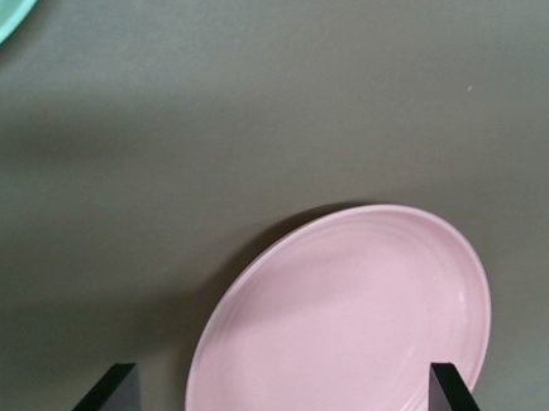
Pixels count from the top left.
(1) Please tell me the depth of point 37,304 as seen from the camera. Tell me briefly.
Solution: Around 23.5 centimetres.
(2) Depth reading at point 256,349? Tell me briefly.
Solution: 28.1 centimetres, roughly.
(3) depth of point 192,91
Tell me briefly.
Solution: Looks like 23.4 centimetres.
(4) Which one is less deep in the scene, point 478,122 or point 58,66? Tell me briefly.
Solution: Looks like point 58,66.
(5) depth from camera for point 410,38
Tell me briefly.
Solution: Somewhere near 26.7 centimetres.
(6) Depth estimate for point 318,286, please. Tell me briefly.
Solution: The camera is 28.6 centimetres from point 318,286.
